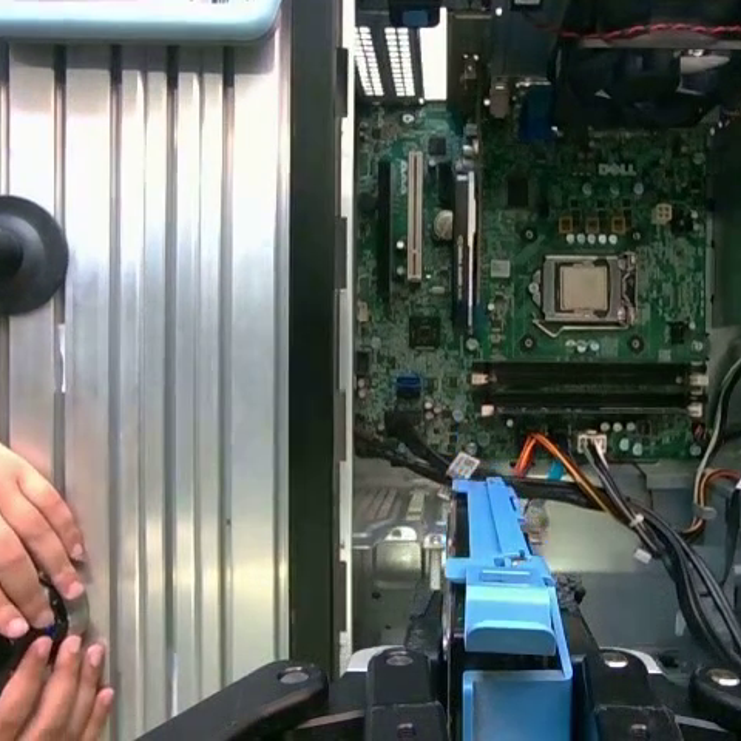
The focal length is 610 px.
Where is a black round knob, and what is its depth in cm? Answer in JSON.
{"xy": [14, 240], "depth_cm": 41.8}
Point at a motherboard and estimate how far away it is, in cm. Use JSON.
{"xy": [531, 294], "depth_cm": 42.1}
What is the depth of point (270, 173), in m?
0.435
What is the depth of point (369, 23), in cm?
31.8
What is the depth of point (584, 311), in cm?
41.7
